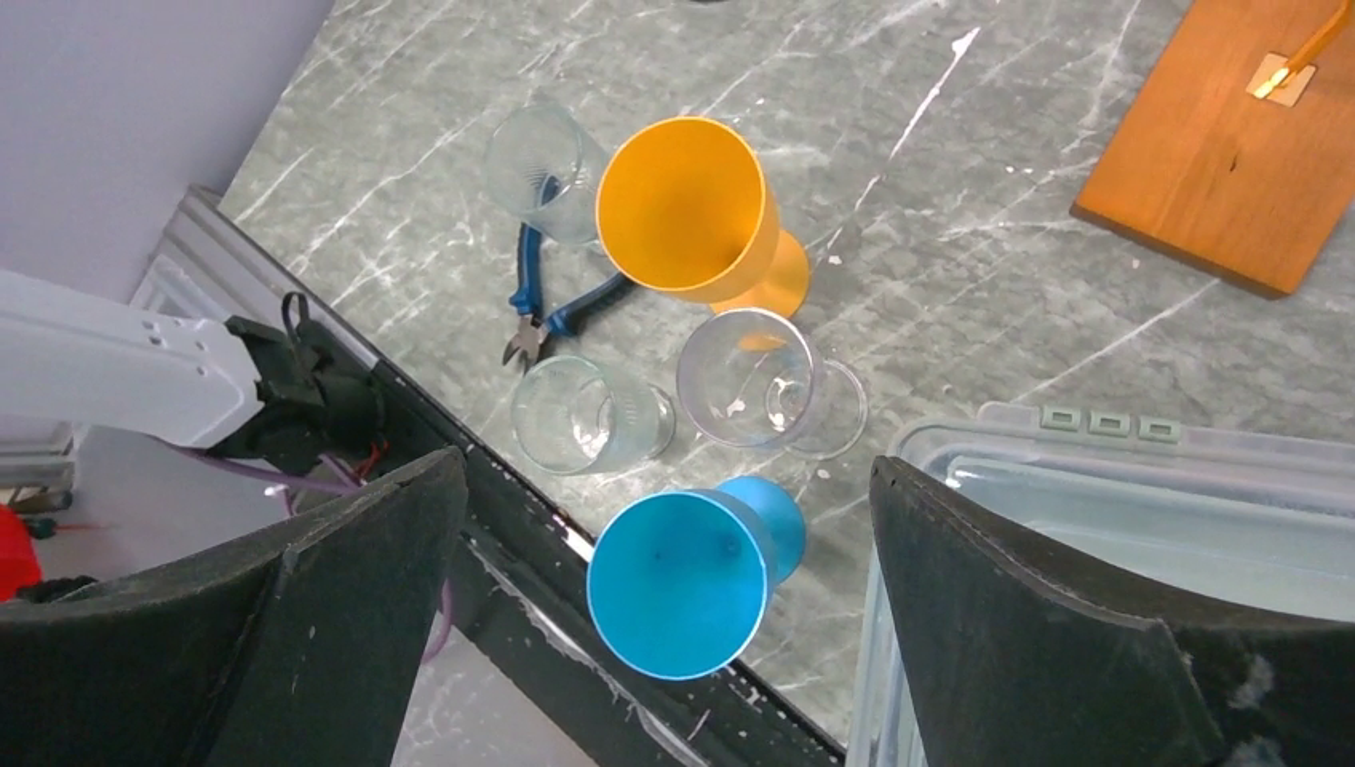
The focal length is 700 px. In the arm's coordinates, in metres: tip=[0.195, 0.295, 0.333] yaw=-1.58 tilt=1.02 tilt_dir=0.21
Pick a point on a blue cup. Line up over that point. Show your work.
Blue cup: pixel (699, 550)
Where the gripper would land: (846, 461)
Error right in the image ≈ -0.078 m
Error up in the image ≈ -0.051 m
Image right, in the arm's axes = (cos(yaw), sin(yaw)) = (cos(-1.58), sin(-1.58)) = (-0.009, -1.000)
Image up, in the arm's axes = (-sin(yaw), cos(yaw)) = (1.000, -0.009)
Move = error right · image right + error up · image up = -0.078 · (-0.009, -1.000) + (-0.051) · (1.000, -0.009) = (-0.050, 0.078) m
New position = tip + move = (0.195, 0.295) + (-0.050, 0.078) = (0.145, 0.373) m
Length of the move = √((-0.050)² + 0.078²) = 0.093 m
Lined up to begin with (within 0.02 m)? 0.093 ≥ 0.02, so no
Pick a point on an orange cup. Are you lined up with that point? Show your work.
Orange cup: pixel (694, 238)
Where the gripper would land: (846, 461)
Error right in the image ≈ -0.074 m
Error up in the image ≈ 0.129 m
Image right, in the arm's axes = (cos(yaw), sin(yaw)) = (cos(-1.58), sin(-1.58)) = (-0.009, -1.000)
Image up, in the arm's axes = (-sin(yaw), cos(yaw)) = (1.000, -0.009)
Move = error right · image right + error up · image up = -0.074 · (-0.009, -1.000) + 0.129 · (1.000, -0.009) = (0.130, 0.073) m
New position = tip + move = (0.195, 0.295) + (0.130, 0.073) = (0.325, 0.368) m
Length of the move = √(0.130² + 0.073²) = 0.149 m
Lined up (within 0.02 m)? 0.149 ≥ 0.02, so no
